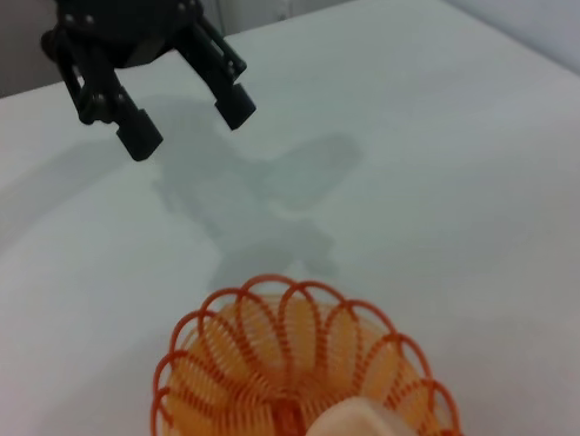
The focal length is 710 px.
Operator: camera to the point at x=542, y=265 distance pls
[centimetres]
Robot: About 47.0 cm.
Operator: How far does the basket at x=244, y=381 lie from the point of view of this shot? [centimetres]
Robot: About 36.8 cm.
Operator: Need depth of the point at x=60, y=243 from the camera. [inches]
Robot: About 20.6 in.
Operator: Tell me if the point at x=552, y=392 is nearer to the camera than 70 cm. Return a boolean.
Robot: True
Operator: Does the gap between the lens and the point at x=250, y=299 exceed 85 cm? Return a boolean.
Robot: False
